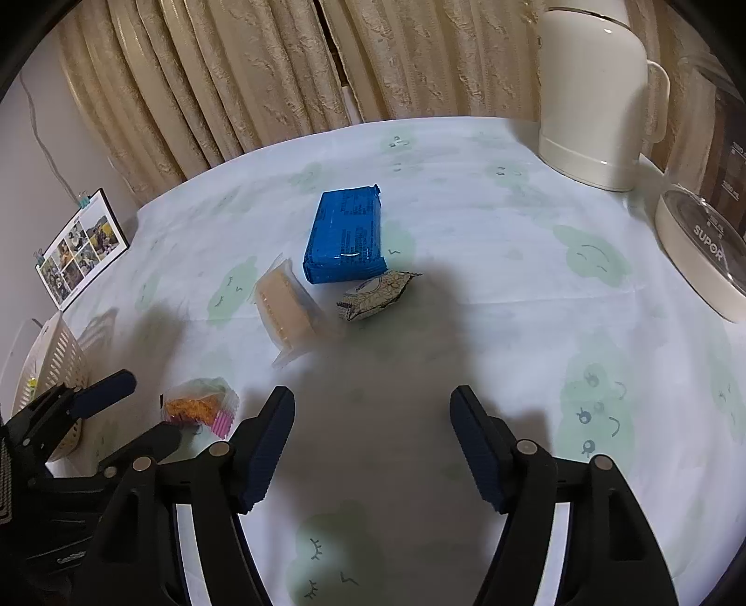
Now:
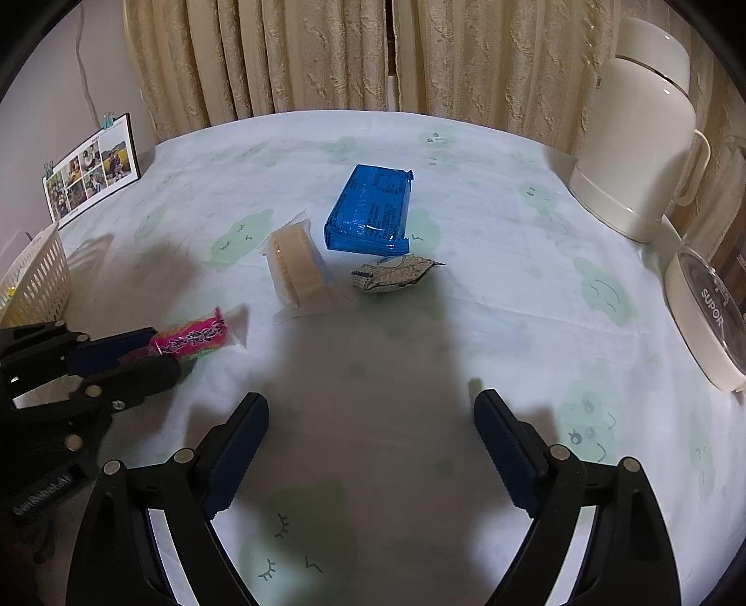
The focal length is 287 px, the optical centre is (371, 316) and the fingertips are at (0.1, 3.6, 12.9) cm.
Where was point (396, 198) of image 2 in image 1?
[365, 218]
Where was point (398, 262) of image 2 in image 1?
[375, 284]
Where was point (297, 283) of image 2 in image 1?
[286, 329]
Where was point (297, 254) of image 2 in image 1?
[282, 299]
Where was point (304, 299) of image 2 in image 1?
[295, 342]
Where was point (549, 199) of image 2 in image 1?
[520, 174]
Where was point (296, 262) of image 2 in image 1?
[282, 307]
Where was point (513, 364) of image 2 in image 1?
[506, 356]
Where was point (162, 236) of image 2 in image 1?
[161, 303]
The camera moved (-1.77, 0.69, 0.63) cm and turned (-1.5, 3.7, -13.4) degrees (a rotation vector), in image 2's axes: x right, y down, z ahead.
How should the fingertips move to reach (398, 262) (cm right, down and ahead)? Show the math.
In image 1: (375, 284)
Lens distortion: small
Without the rotation = (375, 284) rotated by (1.5, -3.7, 13.4) degrees = (365, 276)
Disparity in x = 365 - 398 = -33 px
Pixels from centre = 365 - 371 = -6 px
Depth = (focal length × move right - pixels from centre × move ahead) / disparity = (287 × (-1.77) - (-6) × 0.63) / (-33) = (-507.99 - (-3.78)) / (-33) = -504.21 / (-33) = 15.3 cm
Right of the camera = (x - centre x) × depth / focal length = (398 - 371) × 15.3 / 287 = 1.4 cm
Down from the camera = (y - centre y) × depth / focal length = (262 - 316) × 15.3 / 287 = -2.9 cm
Offset = (right, down, depth) - fingertips = (1.4, -2.9, 15.3) - (0.1, 3.6, 12.9) = (1.3, -6.5, 2.4) cm
Is that point where the fingertips would close? no
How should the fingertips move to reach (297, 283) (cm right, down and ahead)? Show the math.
In image 1: (286, 329)
Lens distortion: small
Without the rotation = (286, 329) rotated by (1.5, -3.7, 13.4) degrees = (266, 299)
Disparity in x = 266 - 297 = -31 px
Pixels from centre = 266 - 371 = -105 px
Depth = (focal length × move right - pixels from centre × move ahead) / disparity = (287 × (-1.77) - (-105) × 0.63) / (-31) = (-507.99 - (-66.15)) / (-31) = -441.84 / (-31) = 14.3 cm
Right of the camera = (x - centre x) × depth / focal length = (297 - 371) × 14.3 / 287 = -3.7 cm
Down from the camera = (y - centre y) × depth / focal length = (283 - 316) × 14.3 / 287 = -1.6 cm
Offset = (right, down, depth) - fingertips = (-3.7, -1.6, 14.3) - (0.1, 3.6, 12.9) = (-3.8, -5.2, 1.4) cm
Is that point where the fingertips would close? no
